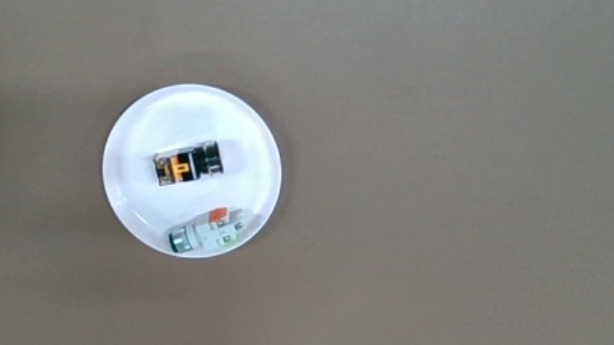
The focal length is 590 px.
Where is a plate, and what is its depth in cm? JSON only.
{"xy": [176, 118], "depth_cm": 59.4}
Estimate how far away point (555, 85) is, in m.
0.59
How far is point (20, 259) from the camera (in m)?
0.66
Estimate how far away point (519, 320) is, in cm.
68.6
